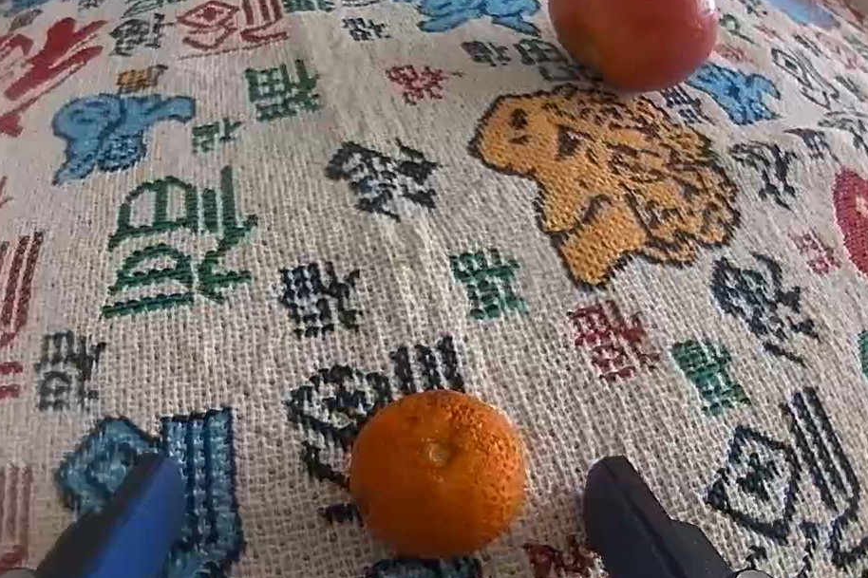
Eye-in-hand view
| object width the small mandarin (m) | 0.03 |
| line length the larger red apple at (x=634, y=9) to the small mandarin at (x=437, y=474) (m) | 0.17 |
